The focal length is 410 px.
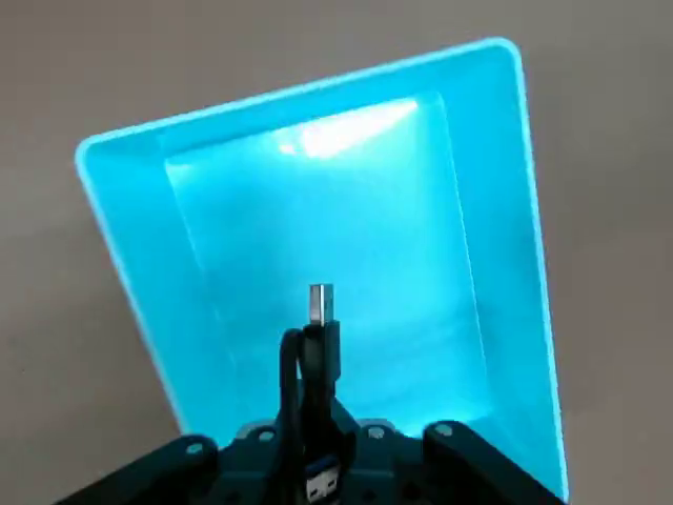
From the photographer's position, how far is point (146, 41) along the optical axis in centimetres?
28.6

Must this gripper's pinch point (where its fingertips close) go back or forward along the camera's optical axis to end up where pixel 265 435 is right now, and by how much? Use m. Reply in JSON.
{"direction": "back", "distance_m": 0.047}

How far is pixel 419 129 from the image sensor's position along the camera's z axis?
12.32 inches

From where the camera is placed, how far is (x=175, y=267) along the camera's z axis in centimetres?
29.4

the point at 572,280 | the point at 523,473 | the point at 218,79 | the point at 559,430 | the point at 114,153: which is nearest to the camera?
the point at 523,473

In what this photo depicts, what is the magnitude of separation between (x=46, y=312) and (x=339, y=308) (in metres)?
0.24

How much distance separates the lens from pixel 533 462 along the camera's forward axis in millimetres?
309

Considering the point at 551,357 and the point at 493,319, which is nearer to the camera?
the point at 551,357

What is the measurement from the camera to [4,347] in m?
0.33

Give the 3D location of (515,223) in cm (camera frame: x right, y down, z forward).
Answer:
(11.0, -1.9, 25.1)

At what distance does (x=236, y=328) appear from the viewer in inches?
13.48

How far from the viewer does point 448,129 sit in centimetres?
31.3

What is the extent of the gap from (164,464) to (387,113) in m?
0.28

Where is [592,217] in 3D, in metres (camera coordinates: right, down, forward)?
(0.215, -0.031, 0.341)

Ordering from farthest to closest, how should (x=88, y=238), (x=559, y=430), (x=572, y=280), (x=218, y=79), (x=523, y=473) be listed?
(x=572, y=280) → (x=88, y=238) → (x=218, y=79) → (x=559, y=430) → (x=523, y=473)

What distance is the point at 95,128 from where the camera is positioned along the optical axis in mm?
297

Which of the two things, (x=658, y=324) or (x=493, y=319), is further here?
(x=658, y=324)

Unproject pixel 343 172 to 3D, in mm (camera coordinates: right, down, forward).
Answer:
(4, -64, 317)

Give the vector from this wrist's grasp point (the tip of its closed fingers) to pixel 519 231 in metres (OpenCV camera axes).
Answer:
(0.120, -0.068, 0.094)

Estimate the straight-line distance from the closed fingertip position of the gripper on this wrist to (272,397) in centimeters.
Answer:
22.2

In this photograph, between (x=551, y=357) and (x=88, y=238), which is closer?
(x=551, y=357)

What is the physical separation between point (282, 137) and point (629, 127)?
0.28 m

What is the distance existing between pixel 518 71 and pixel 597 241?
0.673 feet

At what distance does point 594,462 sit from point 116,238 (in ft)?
1.55

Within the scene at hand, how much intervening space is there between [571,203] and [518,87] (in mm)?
164

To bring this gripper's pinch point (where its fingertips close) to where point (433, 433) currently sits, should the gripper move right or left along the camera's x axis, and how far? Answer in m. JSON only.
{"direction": "right", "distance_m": 0.033}

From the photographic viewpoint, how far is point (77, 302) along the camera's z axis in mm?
328
